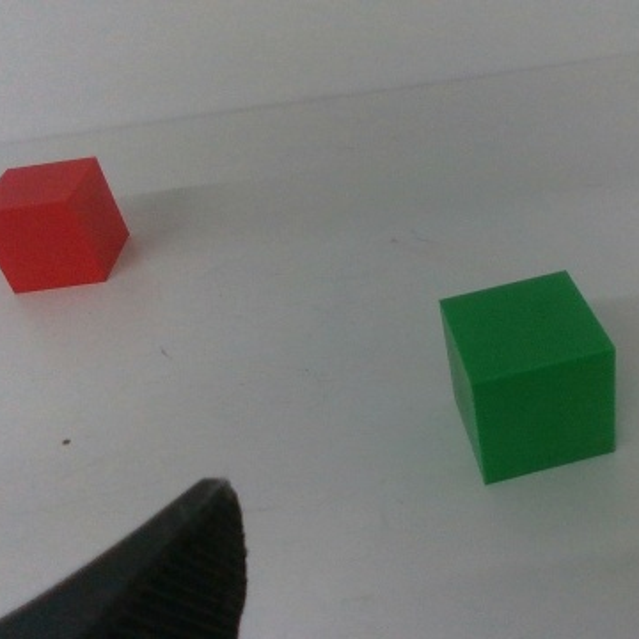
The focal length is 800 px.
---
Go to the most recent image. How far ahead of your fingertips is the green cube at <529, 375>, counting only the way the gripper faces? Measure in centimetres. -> Close to 14.3 cm.
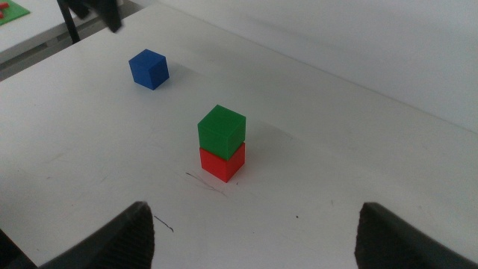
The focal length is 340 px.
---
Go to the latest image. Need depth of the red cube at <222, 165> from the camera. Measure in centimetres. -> 50.5 cm, roughly.
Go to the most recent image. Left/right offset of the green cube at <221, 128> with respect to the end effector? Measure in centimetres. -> 3.0 cm to the left, roughly.
